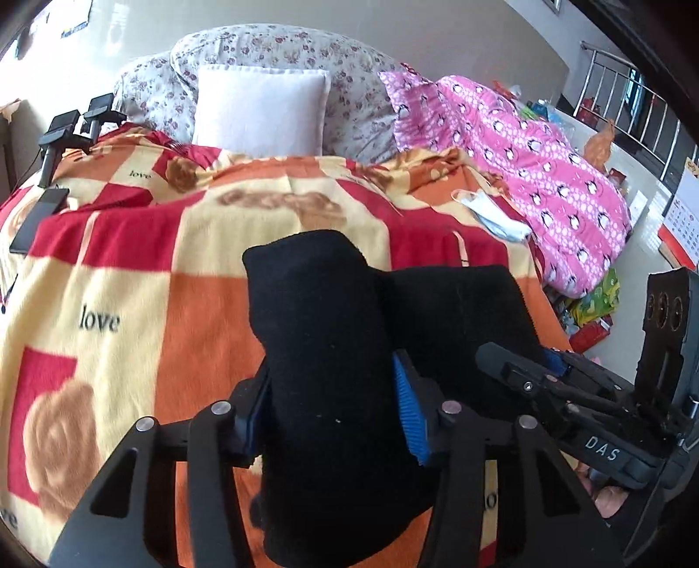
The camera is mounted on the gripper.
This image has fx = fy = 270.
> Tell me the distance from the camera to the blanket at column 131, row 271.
approximately 21.4 cm
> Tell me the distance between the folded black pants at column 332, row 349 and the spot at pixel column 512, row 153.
approximately 105.7 cm
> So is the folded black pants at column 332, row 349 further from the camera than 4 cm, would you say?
yes
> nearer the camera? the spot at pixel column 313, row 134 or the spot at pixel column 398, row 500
the spot at pixel column 398, row 500
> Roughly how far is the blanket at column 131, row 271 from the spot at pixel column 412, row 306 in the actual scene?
approximately 25.8 cm
